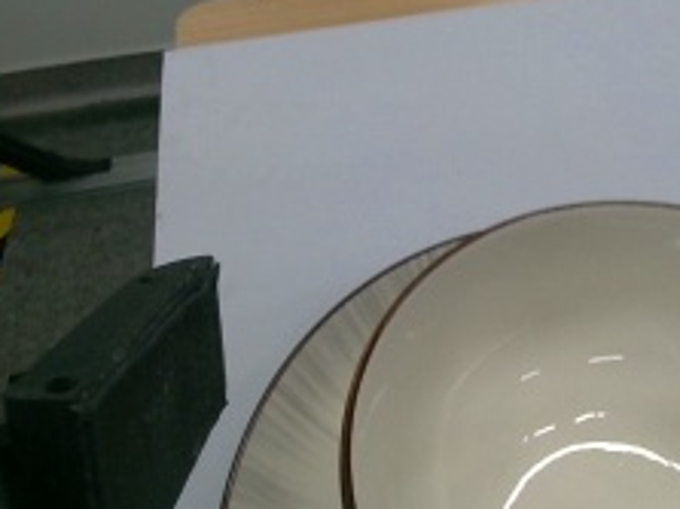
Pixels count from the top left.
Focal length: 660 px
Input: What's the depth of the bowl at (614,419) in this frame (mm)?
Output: 180
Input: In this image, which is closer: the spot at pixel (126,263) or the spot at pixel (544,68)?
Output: spot at pixel (544,68)
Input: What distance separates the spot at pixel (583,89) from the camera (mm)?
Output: 295
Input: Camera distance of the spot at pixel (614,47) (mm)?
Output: 317
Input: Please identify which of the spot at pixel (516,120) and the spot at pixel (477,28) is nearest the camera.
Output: spot at pixel (516,120)
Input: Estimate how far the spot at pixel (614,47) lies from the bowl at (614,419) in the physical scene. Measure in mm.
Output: 211
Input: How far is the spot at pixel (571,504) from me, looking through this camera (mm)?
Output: 167
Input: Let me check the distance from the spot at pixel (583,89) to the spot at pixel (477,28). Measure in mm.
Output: 74
